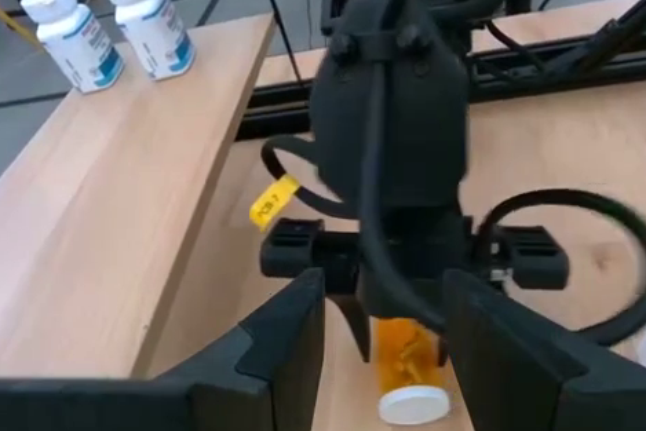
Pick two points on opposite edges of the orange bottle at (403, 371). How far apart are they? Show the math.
Physical span ≈ 4.2 cm
Edge pixels: (377, 373), (438, 369)
Span in pixels = √((438 − 377)² + (373 − 369)²) = 61 px
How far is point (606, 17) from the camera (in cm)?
54.4
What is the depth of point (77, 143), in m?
0.359
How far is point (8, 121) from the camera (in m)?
2.636
